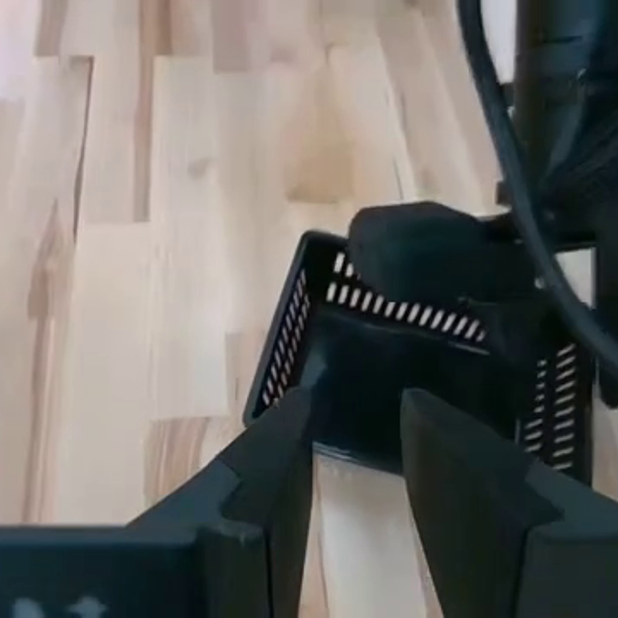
For this frame, decide whether the end effector is aligned with the black basket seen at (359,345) to within 3.6 centimeters.
A) Yes
B) No
-> B) No
How far past the fingertips, in the pointing direction, is the black basket?
A) 21.6 centimeters
B) 11.5 centimeters
-> A) 21.6 centimeters
